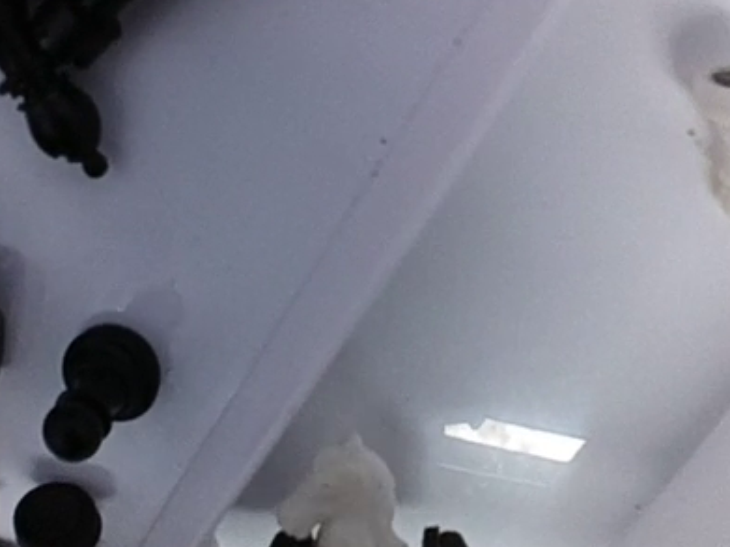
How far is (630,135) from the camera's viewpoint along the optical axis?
0.087 meters

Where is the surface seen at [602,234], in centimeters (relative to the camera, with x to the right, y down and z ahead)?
(3.6, -0.6, 9.2)

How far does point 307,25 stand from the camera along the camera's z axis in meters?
0.080

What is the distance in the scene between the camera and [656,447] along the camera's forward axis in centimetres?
10.6

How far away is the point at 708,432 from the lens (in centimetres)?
10.6

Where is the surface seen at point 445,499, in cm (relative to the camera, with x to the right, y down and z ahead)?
(1.4, 4.0, 10.6)

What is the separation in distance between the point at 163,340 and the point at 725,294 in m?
0.092

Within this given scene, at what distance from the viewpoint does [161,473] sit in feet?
0.334

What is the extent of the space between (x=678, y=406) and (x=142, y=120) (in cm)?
10.0

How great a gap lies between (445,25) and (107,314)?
65 millimetres

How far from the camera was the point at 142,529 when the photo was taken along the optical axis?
0.105 meters

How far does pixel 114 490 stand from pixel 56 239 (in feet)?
0.150

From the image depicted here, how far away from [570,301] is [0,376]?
94 mm

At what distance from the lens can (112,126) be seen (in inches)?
3.27

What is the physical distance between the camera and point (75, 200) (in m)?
0.086

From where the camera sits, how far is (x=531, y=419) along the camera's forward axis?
10.2cm

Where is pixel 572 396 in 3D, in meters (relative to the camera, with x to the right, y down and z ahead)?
(0.034, 0.021, 0.101)

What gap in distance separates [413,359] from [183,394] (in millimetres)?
36
